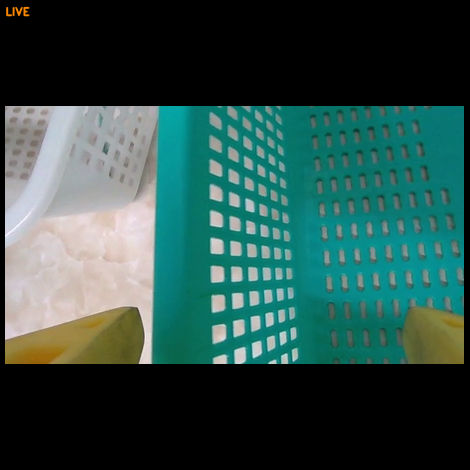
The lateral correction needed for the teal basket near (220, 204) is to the left.
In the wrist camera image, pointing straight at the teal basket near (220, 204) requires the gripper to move up.
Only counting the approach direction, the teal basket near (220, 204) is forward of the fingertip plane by 4.9 cm.
